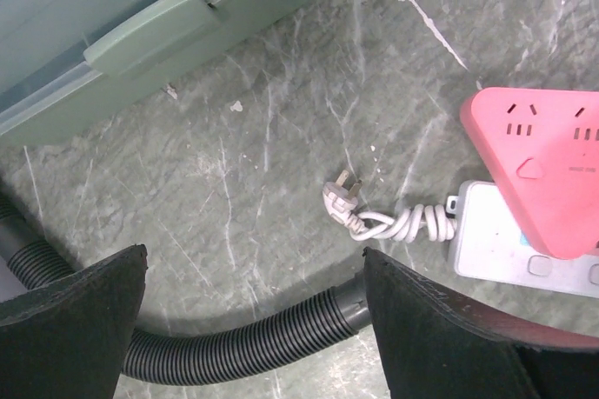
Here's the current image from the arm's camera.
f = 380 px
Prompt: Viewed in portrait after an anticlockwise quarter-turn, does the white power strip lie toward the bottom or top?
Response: top

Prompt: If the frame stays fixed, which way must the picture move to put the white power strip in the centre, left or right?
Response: left

